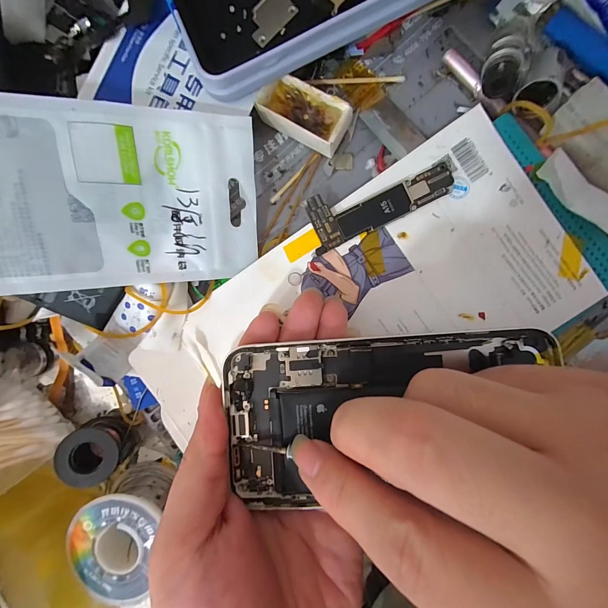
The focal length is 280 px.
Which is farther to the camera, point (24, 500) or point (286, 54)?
point (24, 500)

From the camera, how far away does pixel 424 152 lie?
0.492 feet

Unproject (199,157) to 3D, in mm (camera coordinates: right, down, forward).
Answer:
(-52, -72, 139)

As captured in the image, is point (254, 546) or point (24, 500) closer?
point (254, 546)

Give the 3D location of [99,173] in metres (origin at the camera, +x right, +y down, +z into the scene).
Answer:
(-0.092, -0.059, 0.127)

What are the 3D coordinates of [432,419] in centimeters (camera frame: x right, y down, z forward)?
(3.1, 2.8, 6.8)

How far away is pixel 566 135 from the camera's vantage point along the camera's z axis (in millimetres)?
142

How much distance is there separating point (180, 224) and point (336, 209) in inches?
3.27

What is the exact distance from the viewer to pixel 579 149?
14.3cm

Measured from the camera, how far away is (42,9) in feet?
0.51

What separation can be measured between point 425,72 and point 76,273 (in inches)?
8.46

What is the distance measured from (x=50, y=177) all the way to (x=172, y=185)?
1.88 inches

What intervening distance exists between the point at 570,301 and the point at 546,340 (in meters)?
0.04

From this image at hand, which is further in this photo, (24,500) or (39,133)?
(24,500)

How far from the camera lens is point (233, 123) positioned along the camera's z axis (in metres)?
0.14

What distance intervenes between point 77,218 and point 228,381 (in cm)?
10.0

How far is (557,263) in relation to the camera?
0.15m

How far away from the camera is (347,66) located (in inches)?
6.44

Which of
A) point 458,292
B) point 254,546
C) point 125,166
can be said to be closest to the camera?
point 254,546

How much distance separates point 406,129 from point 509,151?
5.5 centimetres

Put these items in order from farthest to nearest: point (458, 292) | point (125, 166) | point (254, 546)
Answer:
1. point (458, 292)
2. point (125, 166)
3. point (254, 546)

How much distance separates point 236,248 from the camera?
15.7cm

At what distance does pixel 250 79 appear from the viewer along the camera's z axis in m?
0.14
